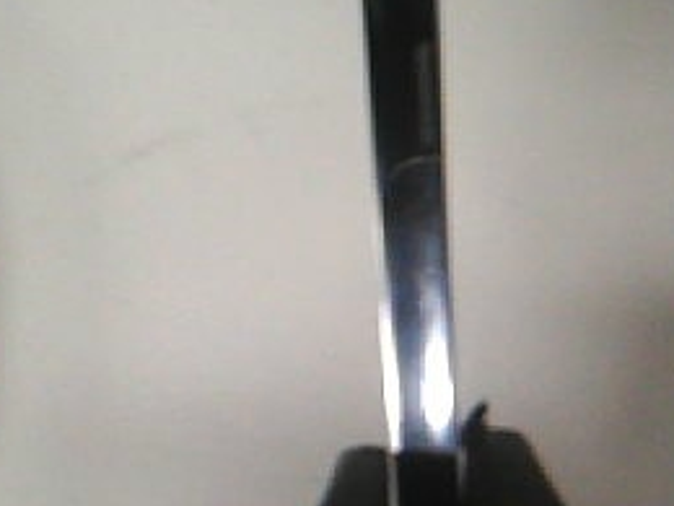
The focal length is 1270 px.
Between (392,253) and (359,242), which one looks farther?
(359,242)

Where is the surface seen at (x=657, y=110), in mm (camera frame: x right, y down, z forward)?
(45, -20, 177)

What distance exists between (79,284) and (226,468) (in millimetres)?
35

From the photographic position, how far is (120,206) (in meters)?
0.19

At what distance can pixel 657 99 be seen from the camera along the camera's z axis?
0.582 ft

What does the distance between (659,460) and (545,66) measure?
0.188 feet

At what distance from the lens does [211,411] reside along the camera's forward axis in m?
0.19

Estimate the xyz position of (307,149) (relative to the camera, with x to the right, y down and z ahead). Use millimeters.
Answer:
(-4, -15, 187)

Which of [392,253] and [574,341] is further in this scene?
[574,341]

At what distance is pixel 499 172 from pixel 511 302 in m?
0.02

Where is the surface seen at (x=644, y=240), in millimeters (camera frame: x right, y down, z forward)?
(43, -2, 177)

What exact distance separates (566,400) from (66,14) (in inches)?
3.69

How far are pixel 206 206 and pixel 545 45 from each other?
55 millimetres

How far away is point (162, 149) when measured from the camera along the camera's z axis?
19.1 cm

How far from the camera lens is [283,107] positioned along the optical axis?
0.615 ft

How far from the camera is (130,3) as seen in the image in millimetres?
193

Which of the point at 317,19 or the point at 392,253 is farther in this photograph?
the point at 317,19

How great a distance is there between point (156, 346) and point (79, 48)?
46 mm

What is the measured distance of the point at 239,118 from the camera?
18.9 cm

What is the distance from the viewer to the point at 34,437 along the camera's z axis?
0.19 m

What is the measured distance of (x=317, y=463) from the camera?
0.18 m
